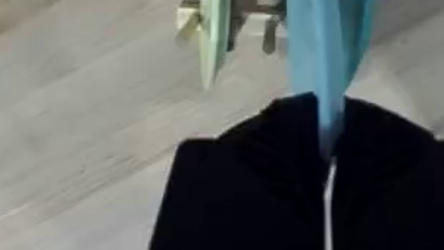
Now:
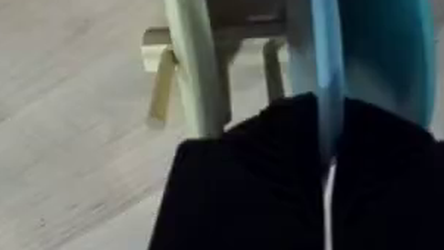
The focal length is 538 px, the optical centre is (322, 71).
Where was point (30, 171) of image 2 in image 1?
[82, 119]
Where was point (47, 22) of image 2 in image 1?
out of view
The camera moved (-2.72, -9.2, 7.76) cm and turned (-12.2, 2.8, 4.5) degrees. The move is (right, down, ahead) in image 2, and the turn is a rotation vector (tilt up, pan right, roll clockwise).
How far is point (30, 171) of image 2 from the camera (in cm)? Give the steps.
In image 1: (82, 119)
Lens distortion: small
With the camera's turn undone = (82, 119) rotated by (12.2, -2.8, -4.5) degrees = (50, 24)
Disparity in y = 24 - 171 = -147 px
Pixels from centre = 24 - 71 = -47 px
Depth = (focal length · move down - pixels from centre · move ahead) / disparity = (538 · (-9.2) - (-47) · 7.76) / (-147) = (-4949.6 - (-364.72)) / (-147) = -4584.88 / (-147) = 31.2 cm
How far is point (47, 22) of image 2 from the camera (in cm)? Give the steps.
In image 1: out of view, so can't triangulate
Estimated depth ≈ 26.7 cm
